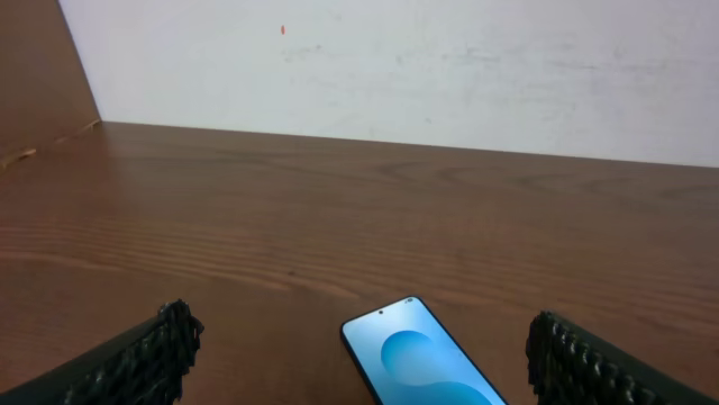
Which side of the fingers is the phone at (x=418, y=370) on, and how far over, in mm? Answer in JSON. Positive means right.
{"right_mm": 39}
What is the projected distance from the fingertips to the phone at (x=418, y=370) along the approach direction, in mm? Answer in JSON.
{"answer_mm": 106}
